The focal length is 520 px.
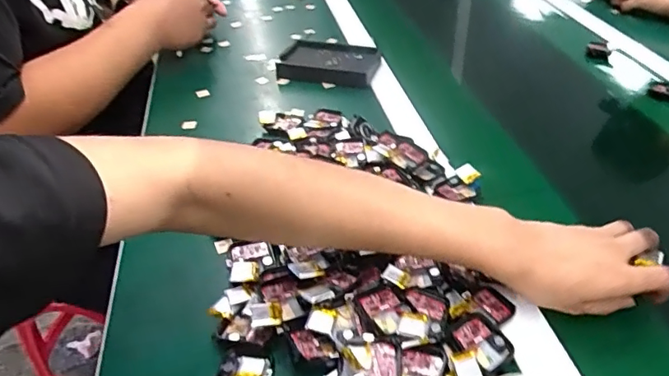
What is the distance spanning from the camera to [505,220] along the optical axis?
378mm

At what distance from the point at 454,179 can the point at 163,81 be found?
44.3cm

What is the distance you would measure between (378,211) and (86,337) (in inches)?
42.93

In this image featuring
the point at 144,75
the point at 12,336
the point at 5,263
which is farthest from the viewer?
the point at 12,336

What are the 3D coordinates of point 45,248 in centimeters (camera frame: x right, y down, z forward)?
(-13.4, 2.9, 25.8)

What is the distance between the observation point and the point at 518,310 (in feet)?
1.306

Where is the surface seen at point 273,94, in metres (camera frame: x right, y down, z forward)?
(-0.080, -0.126, 0.714)

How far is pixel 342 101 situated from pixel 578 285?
17.35 inches

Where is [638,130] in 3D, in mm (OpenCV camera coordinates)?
(745, -141, 1200)

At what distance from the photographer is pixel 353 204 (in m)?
0.343

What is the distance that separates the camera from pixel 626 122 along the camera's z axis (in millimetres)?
1222

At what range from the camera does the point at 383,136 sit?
56.6 cm

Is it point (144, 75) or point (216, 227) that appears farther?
point (144, 75)

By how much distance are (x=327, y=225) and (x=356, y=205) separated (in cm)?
2.4

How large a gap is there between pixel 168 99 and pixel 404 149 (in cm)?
36.3

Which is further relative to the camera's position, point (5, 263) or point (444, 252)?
point (444, 252)

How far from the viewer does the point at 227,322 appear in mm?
407

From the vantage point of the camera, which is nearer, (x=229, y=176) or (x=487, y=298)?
(x=229, y=176)

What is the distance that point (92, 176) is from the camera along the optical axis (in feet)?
0.925

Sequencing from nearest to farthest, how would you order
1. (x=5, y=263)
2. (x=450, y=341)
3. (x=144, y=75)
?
(x=5, y=263) → (x=450, y=341) → (x=144, y=75)

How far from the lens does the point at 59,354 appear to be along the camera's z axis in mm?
1236

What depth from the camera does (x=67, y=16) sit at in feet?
2.173

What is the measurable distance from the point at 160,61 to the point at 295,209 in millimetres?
504
